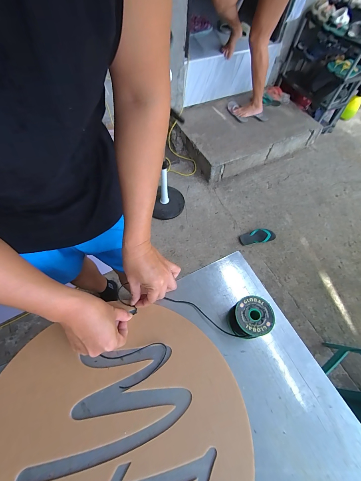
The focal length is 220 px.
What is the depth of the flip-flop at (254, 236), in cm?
142.9
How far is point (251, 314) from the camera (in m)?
0.400
